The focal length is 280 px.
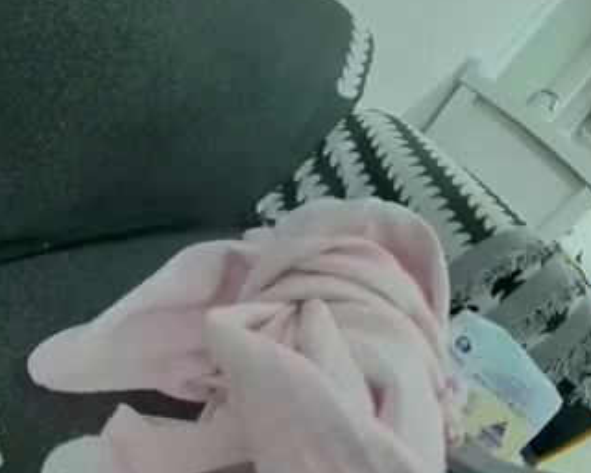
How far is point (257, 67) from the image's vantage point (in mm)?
279

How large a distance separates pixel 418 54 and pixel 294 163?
0.386 m

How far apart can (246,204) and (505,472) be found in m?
0.354

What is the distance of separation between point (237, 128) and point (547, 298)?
37.1 centimetres

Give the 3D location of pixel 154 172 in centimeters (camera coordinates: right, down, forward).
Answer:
(-13.0, -6.1, 26.6)

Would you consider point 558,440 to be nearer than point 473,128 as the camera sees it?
Yes

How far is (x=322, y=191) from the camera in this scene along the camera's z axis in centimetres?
37.7

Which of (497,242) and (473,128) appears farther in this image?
(473,128)

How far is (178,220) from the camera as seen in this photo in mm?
312

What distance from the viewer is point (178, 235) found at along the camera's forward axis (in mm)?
315

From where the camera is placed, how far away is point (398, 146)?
0.343 metres

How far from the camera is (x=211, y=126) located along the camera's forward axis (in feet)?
0.921

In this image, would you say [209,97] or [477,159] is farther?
[477,159]

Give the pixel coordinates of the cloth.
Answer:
(325,342)

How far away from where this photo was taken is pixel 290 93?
1.038ft

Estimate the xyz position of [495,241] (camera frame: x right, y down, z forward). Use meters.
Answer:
(0.213, -0.006, 0.255)

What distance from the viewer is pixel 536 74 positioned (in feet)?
4.022

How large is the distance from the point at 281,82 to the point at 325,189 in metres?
0.138
